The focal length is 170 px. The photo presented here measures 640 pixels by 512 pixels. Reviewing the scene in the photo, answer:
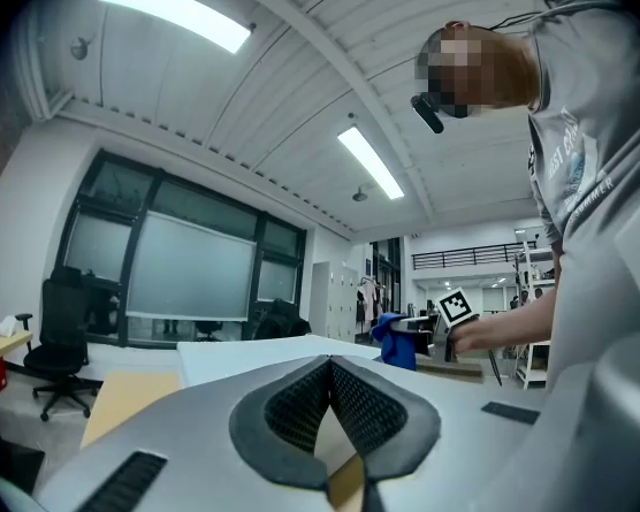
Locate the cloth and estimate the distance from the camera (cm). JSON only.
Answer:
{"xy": [394, 339], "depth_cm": 36.3}

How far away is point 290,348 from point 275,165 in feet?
8.162

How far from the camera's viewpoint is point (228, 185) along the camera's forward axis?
7.540ft

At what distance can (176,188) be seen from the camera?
2.069 m

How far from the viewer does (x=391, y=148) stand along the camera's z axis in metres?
1.842

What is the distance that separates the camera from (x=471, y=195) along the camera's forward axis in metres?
2.220

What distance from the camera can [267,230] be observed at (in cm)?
312.8

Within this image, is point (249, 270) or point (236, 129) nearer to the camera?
point (236, 129)

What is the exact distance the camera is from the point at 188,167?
1.865 meters

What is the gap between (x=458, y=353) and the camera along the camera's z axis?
0.265 meters

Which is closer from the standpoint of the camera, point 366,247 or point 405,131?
point 405,131

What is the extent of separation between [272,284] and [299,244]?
1032 mm

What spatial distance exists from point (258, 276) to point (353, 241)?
2503 mm

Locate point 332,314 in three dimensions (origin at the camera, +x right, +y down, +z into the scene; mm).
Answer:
(199, 983, 2795)

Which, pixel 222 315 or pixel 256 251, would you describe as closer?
pixel 222 315

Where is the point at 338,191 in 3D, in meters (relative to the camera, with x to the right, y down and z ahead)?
(0.309, -1.079, 2.828)

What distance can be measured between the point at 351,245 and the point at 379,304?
1.680 meters

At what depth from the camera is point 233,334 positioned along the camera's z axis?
240.5 centimetres
